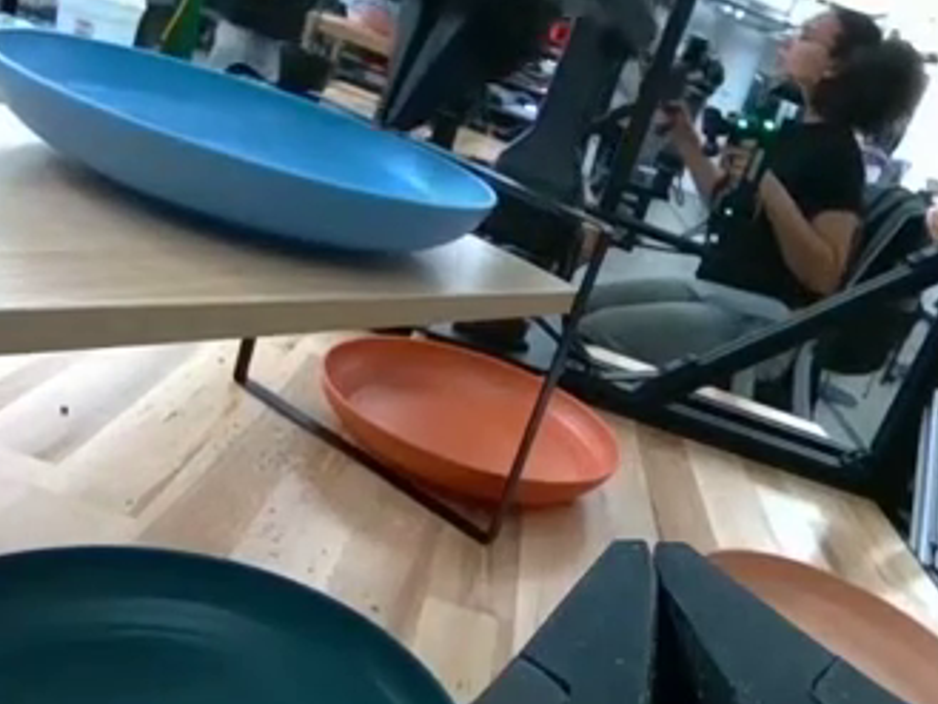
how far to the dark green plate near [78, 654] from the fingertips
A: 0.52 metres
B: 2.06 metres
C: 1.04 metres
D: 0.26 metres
D
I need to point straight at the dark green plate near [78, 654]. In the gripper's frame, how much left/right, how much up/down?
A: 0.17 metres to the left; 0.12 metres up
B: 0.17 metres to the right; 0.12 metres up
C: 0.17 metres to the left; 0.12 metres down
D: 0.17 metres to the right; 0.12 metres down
C
